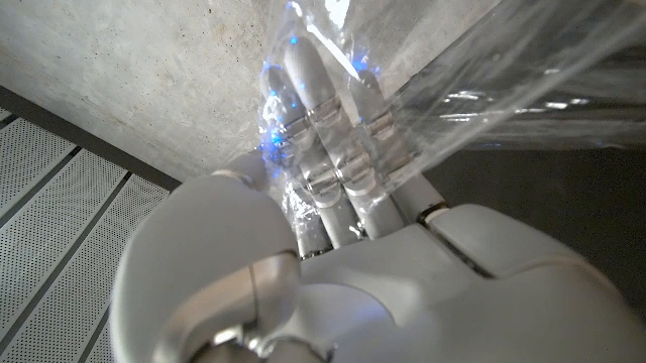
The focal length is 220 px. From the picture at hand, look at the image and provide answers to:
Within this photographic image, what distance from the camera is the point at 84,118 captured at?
970 millimetres

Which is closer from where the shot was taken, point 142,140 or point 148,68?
point 148,68

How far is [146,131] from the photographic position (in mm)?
1015

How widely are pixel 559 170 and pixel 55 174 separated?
60.95 inches

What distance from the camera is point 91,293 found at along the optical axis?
2.857ft

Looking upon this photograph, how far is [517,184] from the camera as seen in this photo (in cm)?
38.0

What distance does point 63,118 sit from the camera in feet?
3.192

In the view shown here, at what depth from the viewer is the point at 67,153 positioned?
37.72 inches

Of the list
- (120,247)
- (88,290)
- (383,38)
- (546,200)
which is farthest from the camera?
(120,247)

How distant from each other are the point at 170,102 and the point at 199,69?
0.207 meters

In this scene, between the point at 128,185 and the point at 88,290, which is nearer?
the point at 88,290

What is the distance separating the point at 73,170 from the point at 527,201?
1499mm

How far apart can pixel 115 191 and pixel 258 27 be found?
939mm

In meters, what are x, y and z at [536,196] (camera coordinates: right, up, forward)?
(0.343, -0.012, 0.353)

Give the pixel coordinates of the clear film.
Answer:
[483, 86]

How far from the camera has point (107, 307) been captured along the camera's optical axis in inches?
34.96

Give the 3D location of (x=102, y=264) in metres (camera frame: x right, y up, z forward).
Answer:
(-0.883, -0.291, 0.920)

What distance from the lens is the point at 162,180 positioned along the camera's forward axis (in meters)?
1.176
